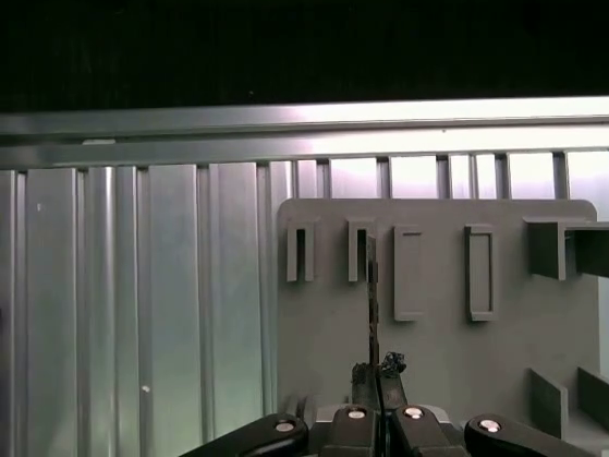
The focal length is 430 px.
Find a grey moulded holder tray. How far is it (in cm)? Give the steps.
Location: (487, 283)
Edges: (278, 326), (598, 326)
Span in the image = 598 - 278 = 320 px
True span ≈ 20.7 cm
Distance = focal length * true span / span in the image = 430 * 20.7 / 320 = 27.8 cm
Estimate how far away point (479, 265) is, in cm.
26.9
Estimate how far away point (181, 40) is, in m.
1.077
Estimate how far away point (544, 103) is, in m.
0.291
